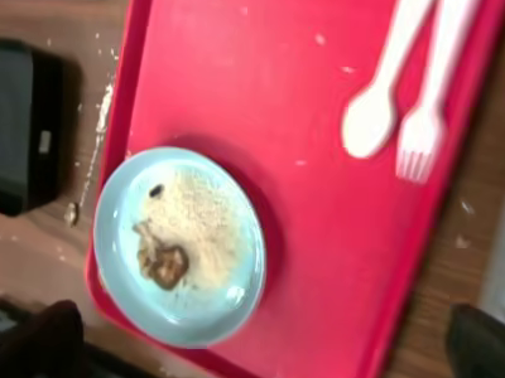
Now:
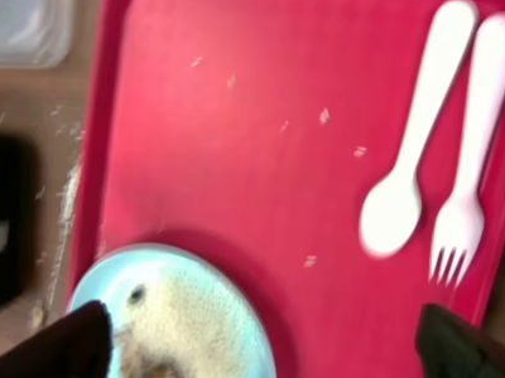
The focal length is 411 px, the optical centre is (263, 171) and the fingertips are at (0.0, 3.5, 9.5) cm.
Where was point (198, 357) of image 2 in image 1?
[204, 241]
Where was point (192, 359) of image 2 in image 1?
[198, 242]
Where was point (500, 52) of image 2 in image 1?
out of view
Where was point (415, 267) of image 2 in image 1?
[385, 168]
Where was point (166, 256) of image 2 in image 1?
[181, 157]
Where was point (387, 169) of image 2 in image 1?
[368, 84]
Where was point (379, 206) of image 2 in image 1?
[359, 115]
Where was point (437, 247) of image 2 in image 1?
[404, 150]
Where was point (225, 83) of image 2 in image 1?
[239, 11]
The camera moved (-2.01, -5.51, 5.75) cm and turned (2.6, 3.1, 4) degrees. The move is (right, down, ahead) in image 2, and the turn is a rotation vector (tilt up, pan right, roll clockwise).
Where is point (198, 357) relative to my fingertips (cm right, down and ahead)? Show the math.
Same point in image 1: (204, 241)
Lens distortion: small
Corrected for the turn = (204, 241) rotated by (-2.6, -3.1, -4) degrees = (186, 266)
Disparity in y = 266 − 357 = -91 px
Pixels from centre = 266 − 171 = 95 px
Depth = (focal length × move down − pixels from centre × move ahead) ÷ disparity = (411 × (-5.51) − 95 × 5.75) ÷ (-91) = (-2264.61 − 546.25) ÷ (-91) = -2810.86 ÷ (-91) = 30.9 cm
Right of the camera = (x − centre x) × depth ÷ focal length = (198 − 263) × 30.9 ÷ 411 = -4.9 cm
Down from the camera = (y − centre y) × depth ÷ focal length = (357 − 171) × 30.9 ÷ 411 = 14.0 cm
Offset = (right, down, depth) − fingertips = (-4.9, 14.0, 30.9) − (0.0, 3.5, 9.5) = (-4.9, 10.5, 21.4) cm
Between the fingers? no
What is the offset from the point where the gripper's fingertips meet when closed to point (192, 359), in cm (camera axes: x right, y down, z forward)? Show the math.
Same point in image 1: (198, 242)
Lens distortion: small
Corrected for the turn = (198, 242) rotated by (-2.6, -3.1, -4) degrees = (180, 267)
Disparity in y = 267 − 359 = -92 px
Pixels from centre = 267 − 171 = 96 px
Depth = (focal length × move down − pixels from centre × move ahead) ÷ disparity = (411 × (-5.51) − 96 × 5.75) ÷ (-92) = (-2264.61 − 552) ÷ (-92) = -2816.61 ÷ (-92) = 30.6 cm
Right of the camera ≈ -5.3 cm
Down from the camera ≈ 14.1 cm
Offset = (right, down, depth) − fingertips = (-5.3, 14.1, 30.6) − (0.0, 3.5, 9.5) = (-5.3, 10.6, 21.1) cm
Between the fingers? no
